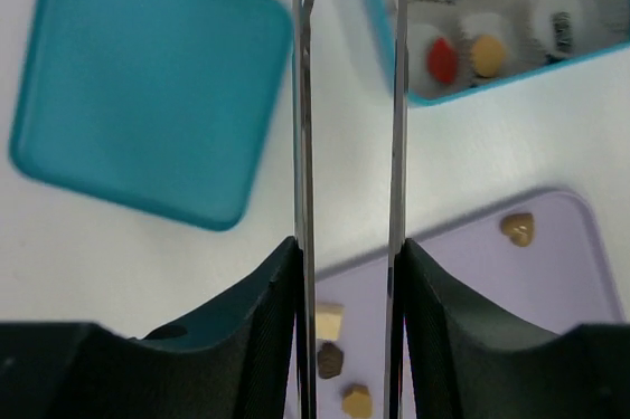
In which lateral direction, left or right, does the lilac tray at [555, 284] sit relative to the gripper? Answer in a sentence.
I'm going with right.
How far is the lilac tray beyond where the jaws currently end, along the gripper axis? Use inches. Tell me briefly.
Roughly 4.0 inches.
